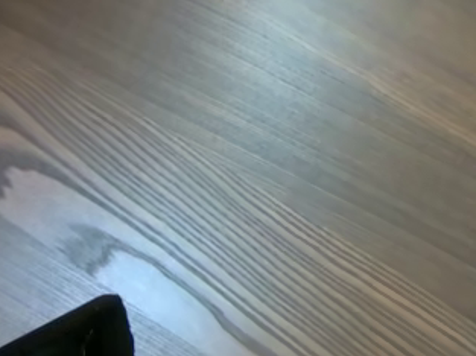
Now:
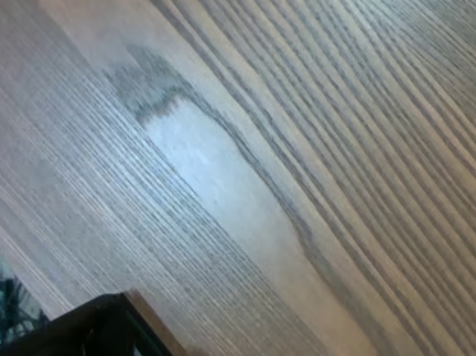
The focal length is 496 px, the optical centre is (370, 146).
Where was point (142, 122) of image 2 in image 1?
[92, 274]
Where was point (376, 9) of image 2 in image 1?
[224, 162]
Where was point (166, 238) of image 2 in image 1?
hidden
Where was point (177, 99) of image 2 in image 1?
[112, 252]
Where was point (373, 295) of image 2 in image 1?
[271, 340]
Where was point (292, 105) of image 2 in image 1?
[189, 235]
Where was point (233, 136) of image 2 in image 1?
[155, 265]
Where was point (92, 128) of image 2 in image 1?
[57, 289]
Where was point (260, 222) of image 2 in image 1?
[188, 316]
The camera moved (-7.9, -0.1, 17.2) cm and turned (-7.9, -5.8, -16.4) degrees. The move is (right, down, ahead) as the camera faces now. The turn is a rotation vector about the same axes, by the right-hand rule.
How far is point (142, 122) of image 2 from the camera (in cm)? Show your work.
In image 1: (92, 274)
Lens distortion: small
With the camera's turn undone = (92, 274) rotated by (7.9, 5.8, 16.4) degrees = (144, 129)
Shift in y = 129 - 122 = 7 px, too small to triangulate
Depth by eye ≈ 30.9 cm
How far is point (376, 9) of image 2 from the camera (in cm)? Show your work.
In image 1: (224, 162)
Lens distortion: small
With the camera's turn undone = (224, 162) rotated by (7.9, 5.8, 16.4) degrees = (286, 60)
Shift in x = 286 - 376 = -90 px
Pixels from centre = 286 - 370 = -84 px
Depth = (focal length · move right - pixels from centre · move ahead) / shift = (496 · (-7.9) - (-84) · 17.2) / (-90) = (-3918.4 - (-1444.8)) / (-90) = -2473.6 / (-90) = 27.5 cm
